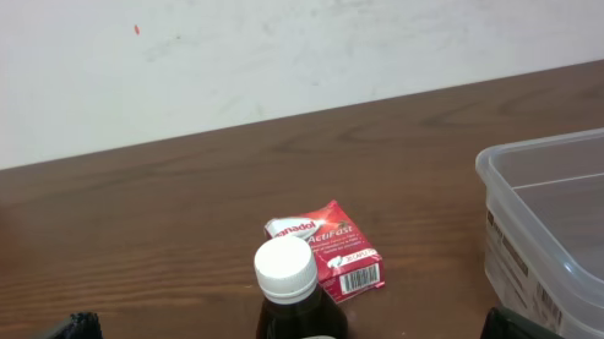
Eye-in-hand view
What distance is the surface at (153,324) from the camera at in millimeters? -> 310
What's the depth to the surface at (434,211) in millimeters? -> 376
Along the viewing direction, how far away is the surface at (408,26) in millimeters? -> 558
So how far away from us is the surface at (271,135) in this picture in millimeters? -> 578
How far off is the surface at (175,328) from whoever took this picture in millimeters? -> 303
Tell me whether the surface at (299,52) is closer to the camera than the surface at (532,185). Reply YES or NO. -> NO
Report the point-to-point distance between the surface at (271,135) and the surface at (299,52). Report lengths in millimeters. -> 123
